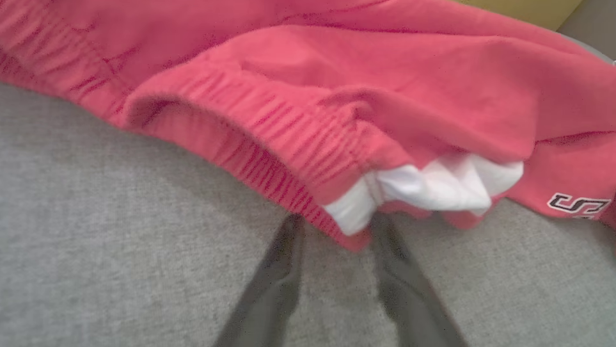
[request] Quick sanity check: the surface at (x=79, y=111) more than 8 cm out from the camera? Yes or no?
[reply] Yes
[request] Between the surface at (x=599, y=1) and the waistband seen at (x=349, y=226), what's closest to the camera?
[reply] waistband seen at (x=349, y=226)
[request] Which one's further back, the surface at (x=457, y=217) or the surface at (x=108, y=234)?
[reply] surface at (x=457, y=217)
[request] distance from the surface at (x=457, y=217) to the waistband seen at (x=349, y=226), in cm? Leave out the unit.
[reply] 5.8
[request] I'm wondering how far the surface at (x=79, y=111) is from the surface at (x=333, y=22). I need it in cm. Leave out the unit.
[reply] 10.3
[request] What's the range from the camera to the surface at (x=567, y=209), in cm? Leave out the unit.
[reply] 14.6
